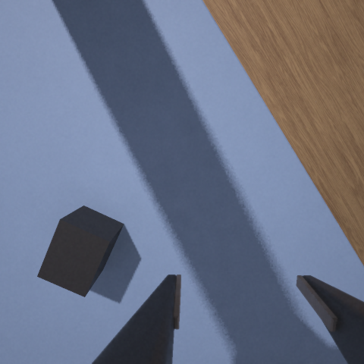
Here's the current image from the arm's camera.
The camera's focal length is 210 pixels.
What's the depth of the spot at column 304, row 234 in this frame?
Answer: 24.2 centimeters.
Quick one: the spot at column 361, row 3 or the block at column 79, row 249, which is farther out from the camera?
Answer: The spot at column 361, row 3.
How far away does the spot at column 208, row 215 sit from the point where this was shot?
Answer: 24.1 centimeters.
